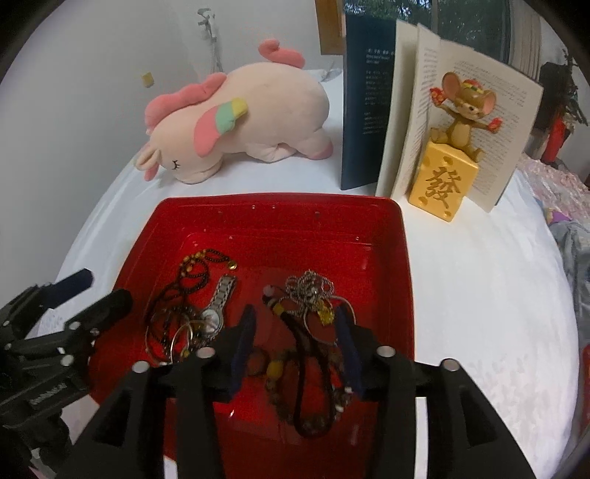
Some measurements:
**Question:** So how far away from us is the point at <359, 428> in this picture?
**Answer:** Somewhere near 134 millimetres.

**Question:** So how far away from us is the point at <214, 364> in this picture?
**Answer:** Somewhere near 72 millimetres.

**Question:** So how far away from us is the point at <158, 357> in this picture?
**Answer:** Somewhere near 186 millimetres.

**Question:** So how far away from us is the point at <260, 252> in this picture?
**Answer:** Somewhere near 244 millimetres.

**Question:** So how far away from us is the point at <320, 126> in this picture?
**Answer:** Somewhere near 284 millimetres.

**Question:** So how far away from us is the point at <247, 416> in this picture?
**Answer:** Somewhere near 152 millimetres.

